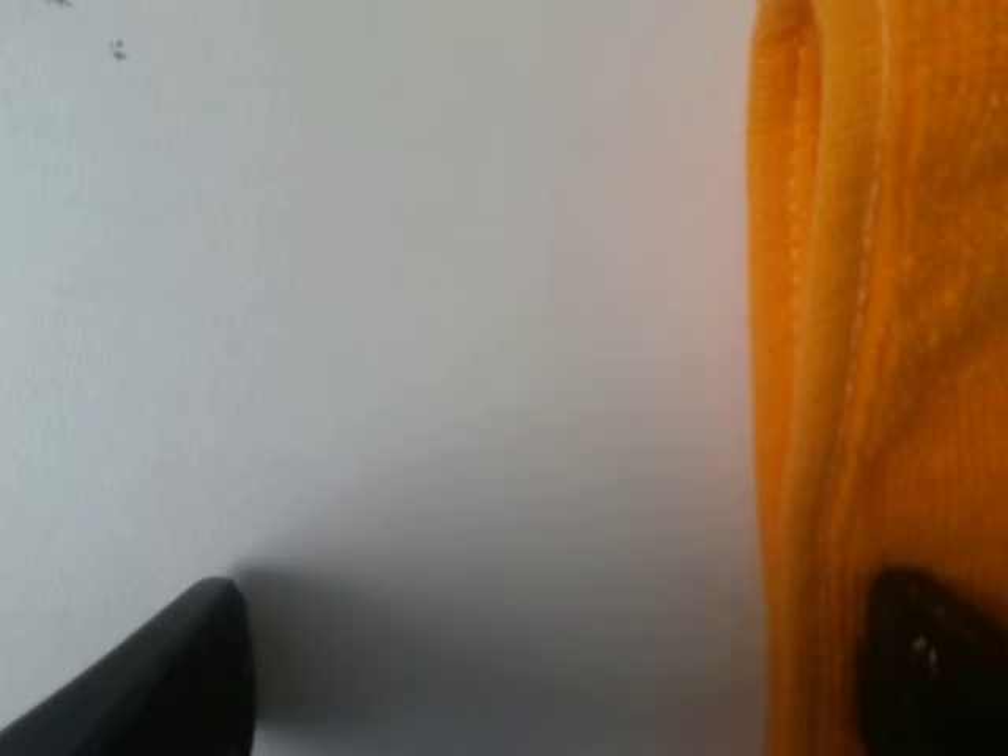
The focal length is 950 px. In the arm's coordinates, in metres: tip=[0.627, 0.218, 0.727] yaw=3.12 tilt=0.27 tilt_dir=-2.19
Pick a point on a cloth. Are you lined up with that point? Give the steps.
Cloth: at (879, 95)
Spot straight below the gripper: (538, 614)
Gap right in the image ≈ 0.034 m
Gap up in the image ≈ 0.063 m
Image right, in the arm's axes = (cos(yaw), sin(yaw)) = (cos(3.12), sin(3.12)) = (-1.000, 0.022)
Image up, in the arm's axes = (-sin(yaw), cos(yaw)) = (-0.022, -1.000)
Move = gap right × image right + gap up × image up = 0.034 × (-1.000, 0.022) + 0.063 × (-0.022, -1.000) = (-0.035, -0.062) m
New position = tip + move = (0.627, 0.218) + (-0.035, -0.062) = (0.592, 0.156) m
Distance to move = √((-0.035)² + (-0.062)²) = 0.071 m
Lined up (within 0.02 m)? 0.071 ≥ 0.02, so no
